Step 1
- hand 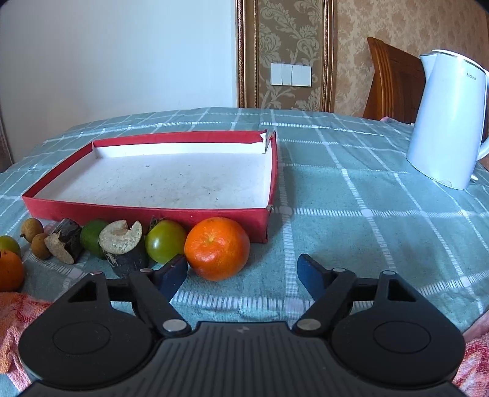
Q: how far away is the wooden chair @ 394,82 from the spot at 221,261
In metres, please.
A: Roughly 1.148 m
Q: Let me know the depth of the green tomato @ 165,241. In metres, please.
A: Roughly 0.154 m
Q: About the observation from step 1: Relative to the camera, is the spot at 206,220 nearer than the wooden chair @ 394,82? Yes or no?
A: Yes
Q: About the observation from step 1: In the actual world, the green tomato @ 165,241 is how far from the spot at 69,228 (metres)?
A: Roughly 0.097 m
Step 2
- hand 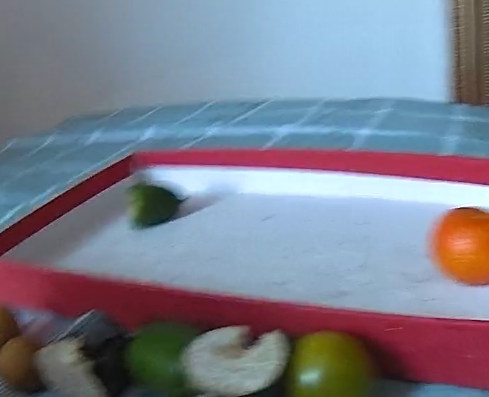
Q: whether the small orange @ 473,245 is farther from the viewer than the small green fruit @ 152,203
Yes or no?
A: No
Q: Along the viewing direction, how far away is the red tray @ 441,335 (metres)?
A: Roughly 0.176 m
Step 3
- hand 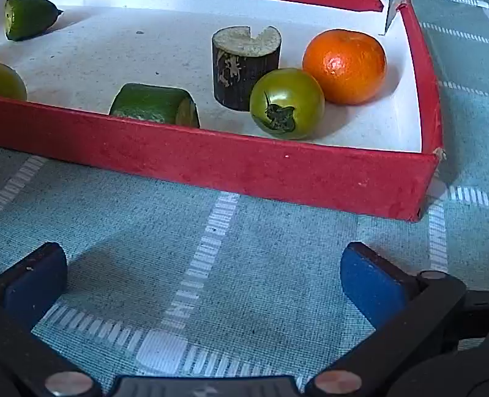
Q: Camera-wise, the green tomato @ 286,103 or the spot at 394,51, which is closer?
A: The green tomato @ 286,103
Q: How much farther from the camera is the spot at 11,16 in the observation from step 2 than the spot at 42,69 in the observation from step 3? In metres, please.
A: 0.757 m
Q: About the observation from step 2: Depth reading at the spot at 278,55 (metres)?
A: Roughly 0.953 m
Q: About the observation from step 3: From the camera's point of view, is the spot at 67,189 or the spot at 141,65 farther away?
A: The spot at 141,65
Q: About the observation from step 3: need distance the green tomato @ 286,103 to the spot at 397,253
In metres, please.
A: Roughly 0.079 m
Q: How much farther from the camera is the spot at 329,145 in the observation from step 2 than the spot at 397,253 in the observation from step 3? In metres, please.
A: 0.336 m
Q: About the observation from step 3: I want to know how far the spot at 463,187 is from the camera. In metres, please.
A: Roughly 0.200 m
